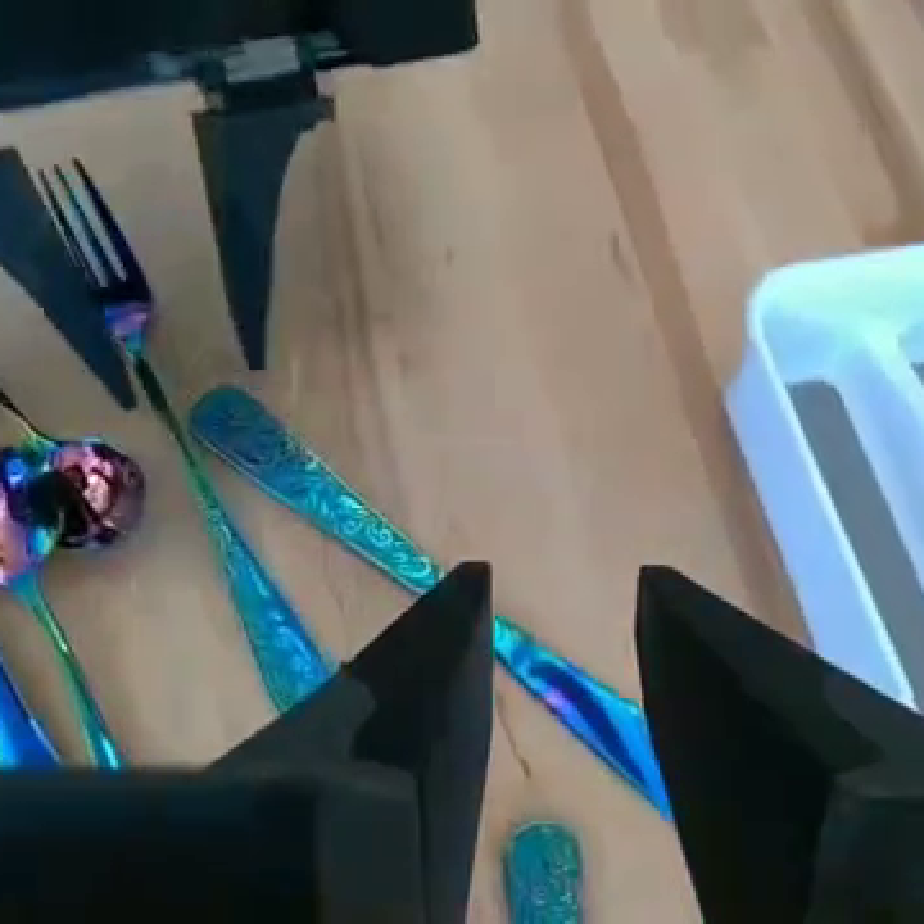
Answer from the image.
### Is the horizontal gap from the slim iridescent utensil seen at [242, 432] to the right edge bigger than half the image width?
yes

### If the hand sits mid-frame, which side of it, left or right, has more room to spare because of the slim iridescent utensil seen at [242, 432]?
right

